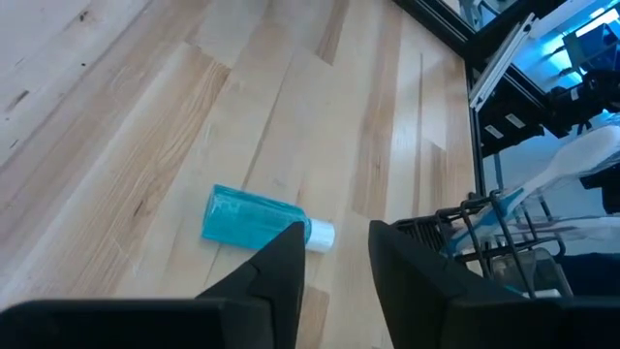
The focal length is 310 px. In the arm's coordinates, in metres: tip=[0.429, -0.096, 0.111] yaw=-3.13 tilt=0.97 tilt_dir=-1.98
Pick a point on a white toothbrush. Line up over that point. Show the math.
White toothbrush: at (579, 156)
Where the gripper would land: (233, 285)
Error right in the image ≈ 0.116 m
Error up in the image ≈ 0.046 m
Image right, in the arm's axes = (cos(yaw), sin(yaw)) = (cos(-3.13), sin(-3.13)) = (-1.000, -0.012)
Image up, in the arm's axes = (-sin(yaw), cos(yaw)) = (0.012, -1.000)
Move = error right × image right + error up × image up = 0.116 × (-1.000, -0.012) + 0.046 × (0.012, -1.000) = (-0.115, -0.047) m
New position = tip + move = (0.429, -0.096) + (-0.115, -0.047) = (0.314, -0.143) m
Distance to move = √((-0.115)² + (-0.047)²) = 0.124 m
Lined up to begin with (within 0.02 m)? 0.124 ≥ 0.02, so no
